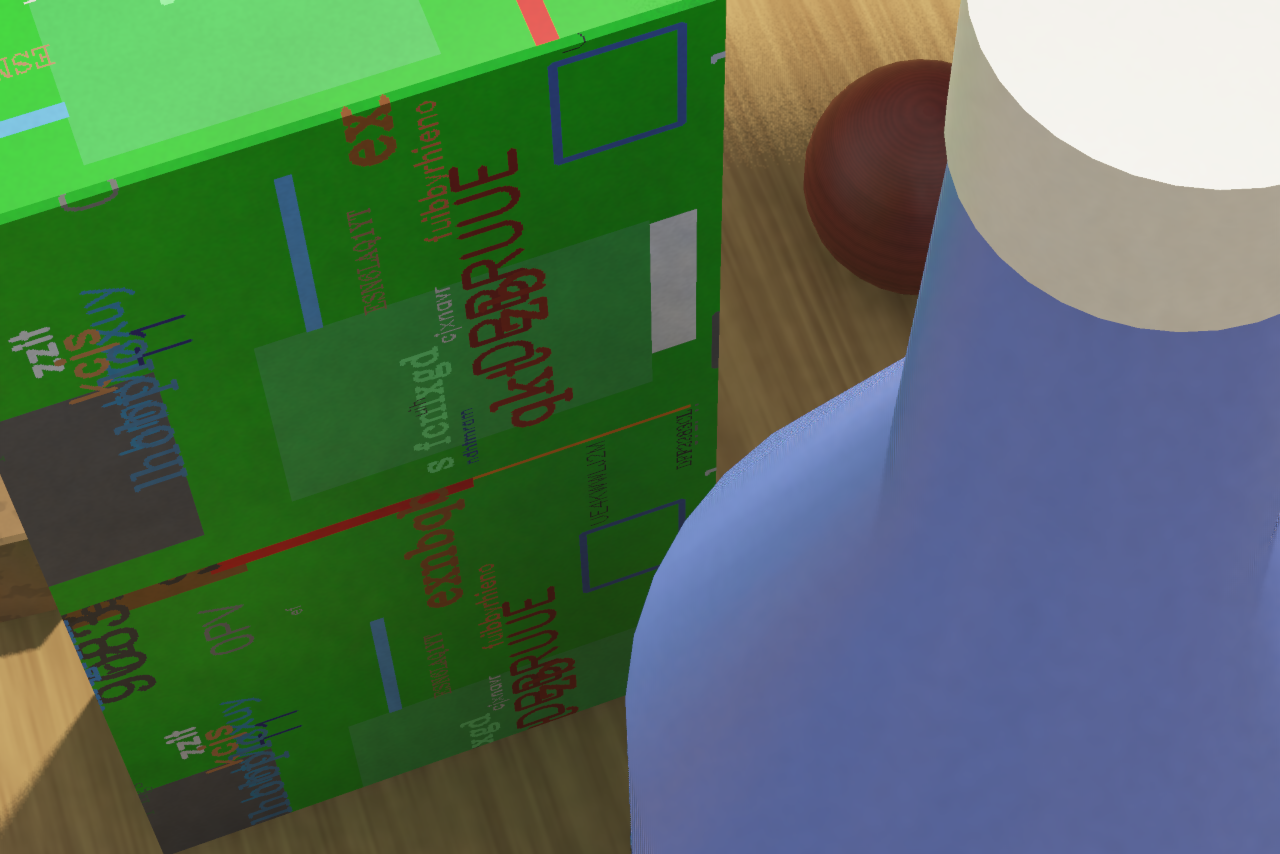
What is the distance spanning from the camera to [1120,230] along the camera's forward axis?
7.39 inches

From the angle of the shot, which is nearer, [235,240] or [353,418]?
[235,240]

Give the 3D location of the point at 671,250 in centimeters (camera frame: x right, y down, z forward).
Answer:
(0.4, -2.2, 37.6)

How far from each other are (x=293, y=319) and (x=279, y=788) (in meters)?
0.14

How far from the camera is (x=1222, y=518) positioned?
22.3 centimetres

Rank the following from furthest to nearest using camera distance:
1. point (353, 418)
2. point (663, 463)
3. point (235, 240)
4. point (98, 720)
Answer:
point (98, 720) → point (663, 463) → point (353, 418) → point (235, 240)

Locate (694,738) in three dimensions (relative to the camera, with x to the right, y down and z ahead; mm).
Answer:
(5, 28, 275)

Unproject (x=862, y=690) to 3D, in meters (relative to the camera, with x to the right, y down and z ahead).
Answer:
(0.018, 0.022, 0.252)

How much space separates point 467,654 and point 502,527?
3.8 centimetres

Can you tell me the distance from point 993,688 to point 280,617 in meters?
0.20

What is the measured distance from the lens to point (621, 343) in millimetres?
392

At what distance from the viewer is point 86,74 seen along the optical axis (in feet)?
1.08

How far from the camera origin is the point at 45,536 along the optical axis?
1.248ft

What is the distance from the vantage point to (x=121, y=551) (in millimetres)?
391

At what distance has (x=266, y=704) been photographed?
0.45m

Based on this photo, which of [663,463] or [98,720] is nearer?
[663,463]

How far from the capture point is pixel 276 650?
0.43 metres

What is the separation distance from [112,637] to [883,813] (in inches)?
7.05

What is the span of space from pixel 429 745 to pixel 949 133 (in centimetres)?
29.3

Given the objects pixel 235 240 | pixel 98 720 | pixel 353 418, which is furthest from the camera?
pixel 98 720

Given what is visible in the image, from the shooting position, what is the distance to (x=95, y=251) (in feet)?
1.09

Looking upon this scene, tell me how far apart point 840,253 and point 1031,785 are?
0.883 feet
